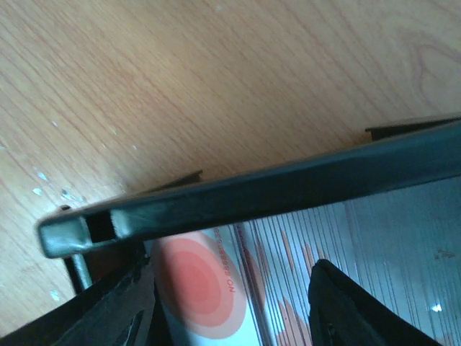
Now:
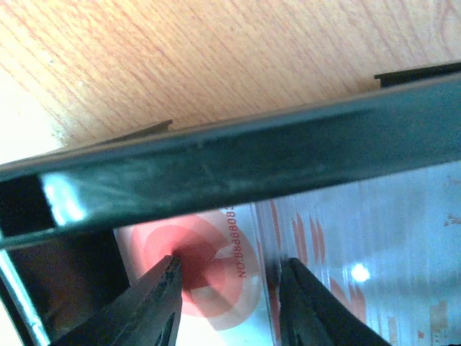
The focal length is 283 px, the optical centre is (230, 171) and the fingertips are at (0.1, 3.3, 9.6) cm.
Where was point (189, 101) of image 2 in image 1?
[212, 157]
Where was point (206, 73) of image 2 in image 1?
[224, 134]
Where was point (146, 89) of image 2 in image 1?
[181, 149]
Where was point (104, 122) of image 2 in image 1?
[150, 174]
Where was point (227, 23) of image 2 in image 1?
[238, 97]
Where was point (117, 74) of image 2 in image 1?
[160, 139]
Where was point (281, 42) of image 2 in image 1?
[281, 108]
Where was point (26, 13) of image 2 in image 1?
[102, 102]
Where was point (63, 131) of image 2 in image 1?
[121, 181]
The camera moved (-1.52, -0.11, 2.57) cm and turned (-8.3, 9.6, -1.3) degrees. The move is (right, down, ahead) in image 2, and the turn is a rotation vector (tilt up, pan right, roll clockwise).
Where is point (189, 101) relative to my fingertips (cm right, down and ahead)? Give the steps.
Same point in image 1: (212, 157)
Lens distortion: small
Corrected for the turn = (212, 157) rotated by (8.3, -9.6, 1.3) degrees = (163, 113)
Shift in x = 163 − 189 = -26 px
Pixels from centre = 163 − 230 = -67 px
Depth = (focal length × move right − pixels from centre × move ahead) ÷ shift = (283 × (-1.52) − (-67) × 2.57) ÷ (-26) = (-430.16 − (-172.19)) ÷ (-26) = -257.97 ÷ (-26) = 9.9 cm
Right of the camera = (x − centre x) × depth ÷ focal length = (189 − 230) × 9.9 ÷ 283 = -1.4 cm
Down from the camera = (y − centre y) × depth ÷ focal length = (101 − 171) × 9.9 ÷ 283 = -2.4 cm
From the fingertips = (right, down, depth) − fingertips = (-1.4, -2.4, 9.9) − (0.1, 3.3, 9.6) = (-1.5, -5.7, 0.3) cm
Is that point where the fingertips would close? no
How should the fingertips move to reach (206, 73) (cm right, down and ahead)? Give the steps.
Same point in image 1: (224, 134)
Lens distortion: small
Corrected for the turn = (224, 134) rotated by (8.3, -9.6, 1.3) degrees = (176, 89)
Shift in x = 176 − 206 = -30 px
Pixels from centre = 176 − 230 = -54 px
Depth = (focal length × move right − pixels from centre × move ahead) ÷ shift = (283 × (-1.52) − (-54) × 2.57) ÷ (-30) = (-430.16 − (-138.78)) ÷ (-30) = -291.38 ÷ (-30) = 9.7 cm
Right of the camera = (x − centre x) × depth ÷ focal length = (206 − 230) × 9.7 ÷ 283 = -0.8 cm
Down from the camera = (y − centre y) × depth ÷ focal length = (73 − 171) × 9.7 ÷ 283 = -3.4 cm
From the fingertips = (right, down, depth) − fingertips = (-0.8, -3.4, 9.7) − (0.1, 3.3, 9.6) = (-0.9, -6.7, 0.1) cm
Is that point where the fingertips would close? no
